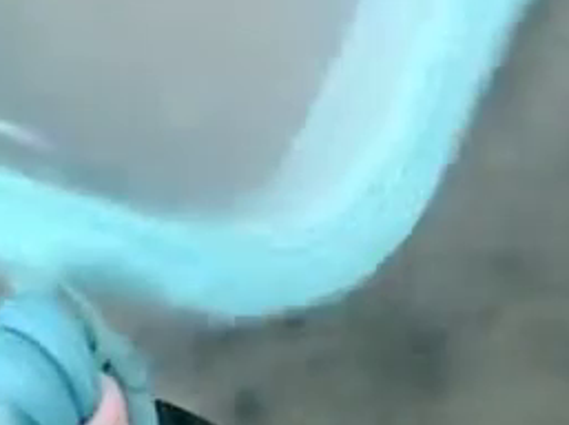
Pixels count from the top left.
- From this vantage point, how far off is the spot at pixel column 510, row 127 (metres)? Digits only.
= 0.163
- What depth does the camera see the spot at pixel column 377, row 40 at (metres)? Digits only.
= 0.155
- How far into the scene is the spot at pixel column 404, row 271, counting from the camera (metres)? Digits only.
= 0.167
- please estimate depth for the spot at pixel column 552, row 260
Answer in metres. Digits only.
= 0.171
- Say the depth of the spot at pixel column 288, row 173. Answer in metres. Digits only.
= 0.158
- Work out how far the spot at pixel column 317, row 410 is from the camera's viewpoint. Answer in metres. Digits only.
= 0.171
